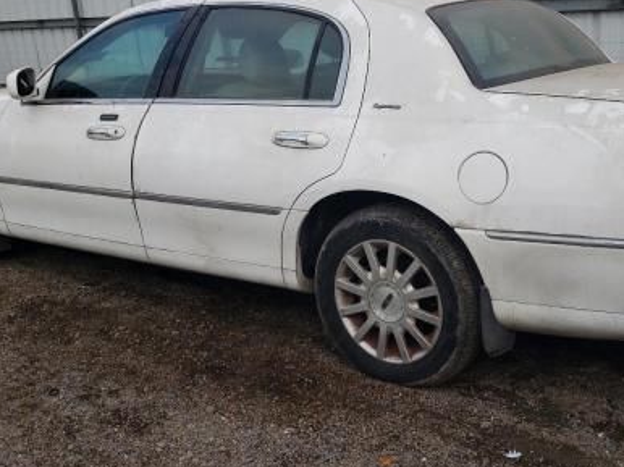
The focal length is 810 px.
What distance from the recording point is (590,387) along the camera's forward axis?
3.20 meters

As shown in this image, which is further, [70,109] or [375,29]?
[70,109]

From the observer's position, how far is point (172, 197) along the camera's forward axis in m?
3.81

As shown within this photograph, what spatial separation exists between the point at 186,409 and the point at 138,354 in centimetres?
65

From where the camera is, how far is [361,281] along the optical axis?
331 centimetres

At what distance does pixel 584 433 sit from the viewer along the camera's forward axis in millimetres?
2870

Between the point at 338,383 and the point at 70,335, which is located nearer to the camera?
the point at 338,383

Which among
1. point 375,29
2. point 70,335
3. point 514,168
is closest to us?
point 514,168

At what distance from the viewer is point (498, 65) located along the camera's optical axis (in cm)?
318

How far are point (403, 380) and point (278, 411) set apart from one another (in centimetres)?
51

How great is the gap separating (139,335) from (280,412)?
45.0 inches

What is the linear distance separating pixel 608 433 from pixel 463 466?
0.57 m

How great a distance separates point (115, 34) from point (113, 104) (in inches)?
16.4

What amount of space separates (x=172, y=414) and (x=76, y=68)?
212cm

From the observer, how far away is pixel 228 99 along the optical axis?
12.0 ft

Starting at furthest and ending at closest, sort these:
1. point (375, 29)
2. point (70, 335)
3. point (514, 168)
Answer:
point (70, 335) > point (375, 29) > point (514, 168)

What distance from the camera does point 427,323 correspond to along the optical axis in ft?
10.4

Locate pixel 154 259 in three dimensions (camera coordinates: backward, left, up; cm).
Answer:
(-410, 78, -13)

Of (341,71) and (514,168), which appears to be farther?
(341,71)

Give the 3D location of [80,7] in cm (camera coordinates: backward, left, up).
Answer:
(-1285, 358, 351)

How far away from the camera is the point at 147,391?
343 cm

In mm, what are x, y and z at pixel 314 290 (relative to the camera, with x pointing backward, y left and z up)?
(-3536, -13, -245)

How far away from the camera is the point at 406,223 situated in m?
3.08
